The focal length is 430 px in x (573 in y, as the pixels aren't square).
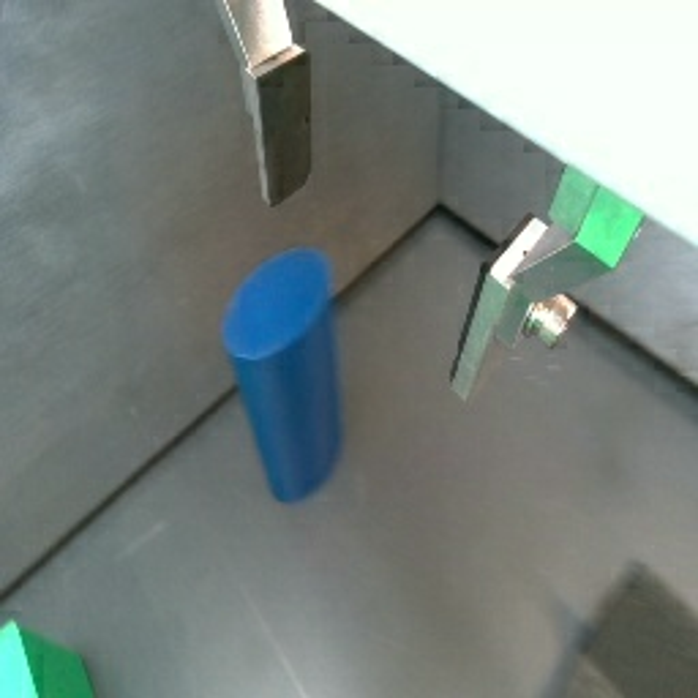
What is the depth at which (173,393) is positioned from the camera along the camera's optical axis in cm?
25.6

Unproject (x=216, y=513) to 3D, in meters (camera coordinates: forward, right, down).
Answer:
(0.241, -0.070, 0.069)

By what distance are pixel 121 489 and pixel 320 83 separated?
0.237 meters

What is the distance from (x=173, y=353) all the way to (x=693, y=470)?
11.94 inches

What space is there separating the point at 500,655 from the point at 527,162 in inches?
9.79

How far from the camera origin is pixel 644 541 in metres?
0.220

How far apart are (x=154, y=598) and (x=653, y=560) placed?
0.257 m

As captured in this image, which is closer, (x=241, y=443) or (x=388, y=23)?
(x=388, y=23)

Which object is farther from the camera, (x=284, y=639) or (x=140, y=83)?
(x=140, y=83)

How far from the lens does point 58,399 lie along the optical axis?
229 mm

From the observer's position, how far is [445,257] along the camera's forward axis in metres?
0.332

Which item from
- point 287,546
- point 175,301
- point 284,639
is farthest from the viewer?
point 175,301

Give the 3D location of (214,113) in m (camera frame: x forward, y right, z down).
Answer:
(0.265, -0.079, -0.112)

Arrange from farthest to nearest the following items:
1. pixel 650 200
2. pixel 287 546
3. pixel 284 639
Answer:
pixel 287 546 → pixel 284 639 → pixel 650 200

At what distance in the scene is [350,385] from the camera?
278mm

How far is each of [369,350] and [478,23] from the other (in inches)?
8.81

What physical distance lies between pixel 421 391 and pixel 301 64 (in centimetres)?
17.4

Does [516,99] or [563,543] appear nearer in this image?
[516,99]

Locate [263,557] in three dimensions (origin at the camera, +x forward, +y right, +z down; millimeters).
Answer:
(228, -42, 83)

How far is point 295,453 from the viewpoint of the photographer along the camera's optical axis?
0.213 metres

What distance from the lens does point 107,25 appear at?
0.238m

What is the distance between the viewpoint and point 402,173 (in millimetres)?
333

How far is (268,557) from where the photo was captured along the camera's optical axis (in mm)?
228
